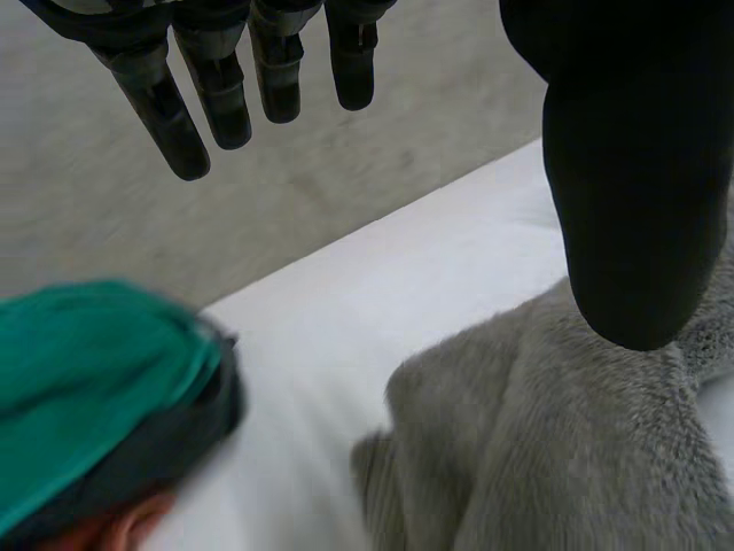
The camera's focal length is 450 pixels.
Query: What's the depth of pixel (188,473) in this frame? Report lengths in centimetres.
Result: 33.7 centimetres
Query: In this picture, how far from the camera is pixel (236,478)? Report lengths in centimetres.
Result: 32.0 centimetres
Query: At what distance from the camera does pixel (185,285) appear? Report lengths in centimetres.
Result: 65.9 centimetres
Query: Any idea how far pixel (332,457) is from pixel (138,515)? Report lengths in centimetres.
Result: 13.0 centimetres
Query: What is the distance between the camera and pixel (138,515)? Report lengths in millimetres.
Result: 290 millimetres
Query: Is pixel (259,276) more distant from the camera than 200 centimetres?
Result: no
